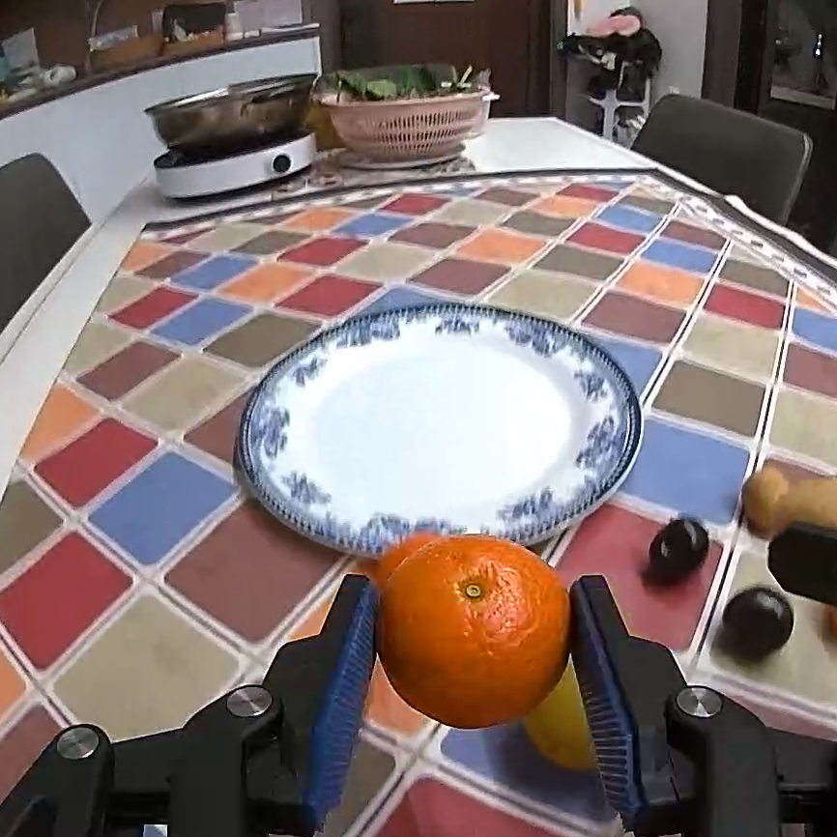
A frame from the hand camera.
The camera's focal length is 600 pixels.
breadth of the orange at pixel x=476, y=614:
0.037 metres
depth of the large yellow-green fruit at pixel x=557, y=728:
0.162 metres
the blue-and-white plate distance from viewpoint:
0.329 metres
